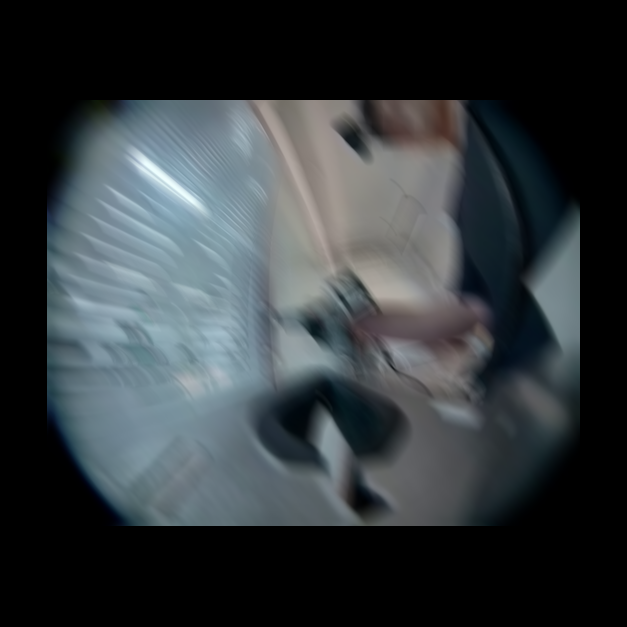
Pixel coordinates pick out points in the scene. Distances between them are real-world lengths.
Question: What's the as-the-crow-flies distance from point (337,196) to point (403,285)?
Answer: 2737 millimeters

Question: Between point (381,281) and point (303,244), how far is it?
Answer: 3029 millimeters

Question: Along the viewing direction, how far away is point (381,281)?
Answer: 3199 millimeters

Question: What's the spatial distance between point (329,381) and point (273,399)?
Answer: 46 millimeters

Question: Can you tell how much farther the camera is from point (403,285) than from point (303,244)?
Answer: 2201 millimeters

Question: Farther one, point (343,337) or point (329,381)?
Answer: point (343,337)

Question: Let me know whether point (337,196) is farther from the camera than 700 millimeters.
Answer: yes

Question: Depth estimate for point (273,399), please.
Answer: 63 millimeters

